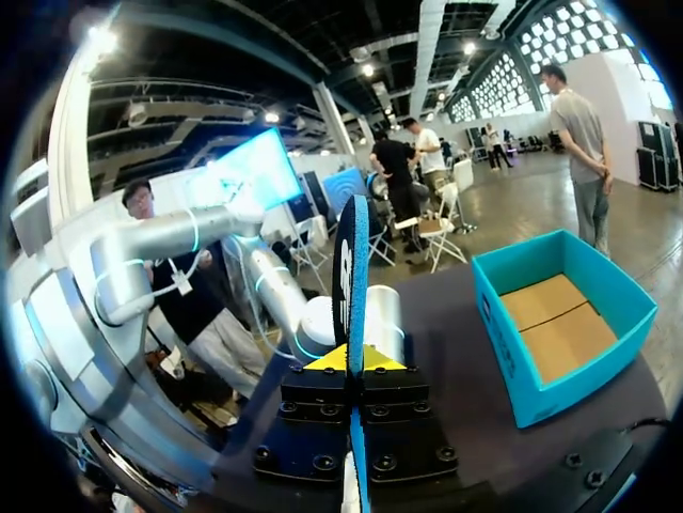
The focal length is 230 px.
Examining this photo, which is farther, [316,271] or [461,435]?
[316,271]

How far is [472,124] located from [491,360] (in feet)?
25.561

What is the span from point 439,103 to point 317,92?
4097 millimetres

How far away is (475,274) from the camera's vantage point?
0.478 metres

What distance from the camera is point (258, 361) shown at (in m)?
1.298

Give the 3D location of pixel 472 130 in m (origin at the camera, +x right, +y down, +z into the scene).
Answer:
(3.740, -4.265, 5.667)

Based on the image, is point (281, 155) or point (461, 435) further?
point (281, 155)

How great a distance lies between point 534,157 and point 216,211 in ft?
25.606

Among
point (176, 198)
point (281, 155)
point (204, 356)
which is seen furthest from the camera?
point (176, 198)

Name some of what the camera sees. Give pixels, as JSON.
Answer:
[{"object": "insole", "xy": [352, 257]}]

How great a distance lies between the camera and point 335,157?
589.2 centimetres

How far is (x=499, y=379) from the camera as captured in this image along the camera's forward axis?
32.2cm

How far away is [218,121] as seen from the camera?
395.5 cm

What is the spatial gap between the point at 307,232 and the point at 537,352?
385.0 cm

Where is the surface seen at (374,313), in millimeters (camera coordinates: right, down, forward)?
(34, 98, 428)

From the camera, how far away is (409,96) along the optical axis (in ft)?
19.404

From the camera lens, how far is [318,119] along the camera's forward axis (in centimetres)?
619.5

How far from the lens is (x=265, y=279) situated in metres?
0.514
